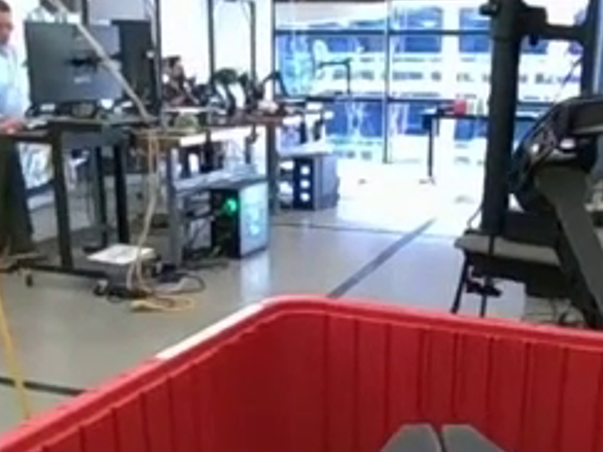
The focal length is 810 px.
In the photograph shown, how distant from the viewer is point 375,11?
19.549 feet

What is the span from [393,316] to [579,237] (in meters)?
0.28

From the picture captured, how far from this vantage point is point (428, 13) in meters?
5.86

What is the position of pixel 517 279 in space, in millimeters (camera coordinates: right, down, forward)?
(365, 90, 1332)

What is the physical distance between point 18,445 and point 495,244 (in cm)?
103.7

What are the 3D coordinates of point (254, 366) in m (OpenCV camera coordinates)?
(-0.040, 0.122, 0.694)

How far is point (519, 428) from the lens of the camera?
2.235 feet

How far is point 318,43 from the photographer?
239.87 inches

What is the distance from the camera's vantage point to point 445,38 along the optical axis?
19.185ft

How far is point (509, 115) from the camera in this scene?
1389mm

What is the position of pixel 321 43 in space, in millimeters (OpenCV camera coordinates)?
(160, -1326, 6089)

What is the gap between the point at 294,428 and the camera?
0.74 meters

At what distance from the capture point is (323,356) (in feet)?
2.39

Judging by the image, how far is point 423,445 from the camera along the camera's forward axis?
9.4 centimetres
